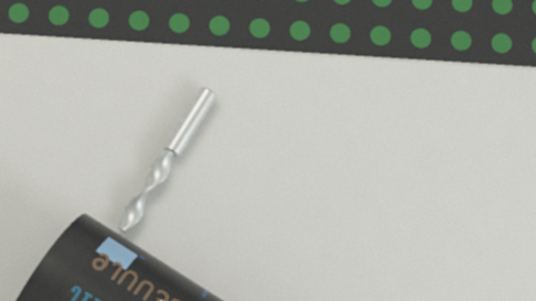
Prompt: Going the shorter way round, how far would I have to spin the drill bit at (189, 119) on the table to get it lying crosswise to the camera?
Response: About 59 degrees.

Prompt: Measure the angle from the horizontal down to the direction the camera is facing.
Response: About 78 degrees.

